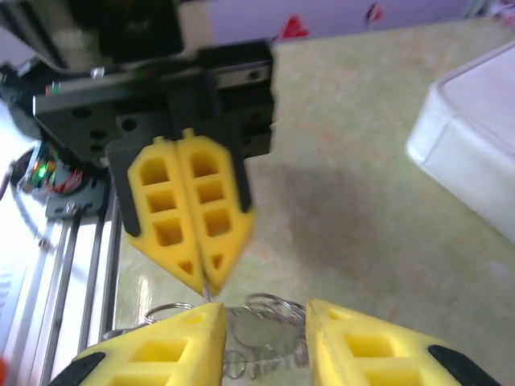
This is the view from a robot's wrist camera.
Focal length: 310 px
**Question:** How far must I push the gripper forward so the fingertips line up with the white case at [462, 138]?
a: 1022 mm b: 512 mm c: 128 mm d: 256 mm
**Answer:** d

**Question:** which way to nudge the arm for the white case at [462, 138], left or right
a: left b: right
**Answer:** b

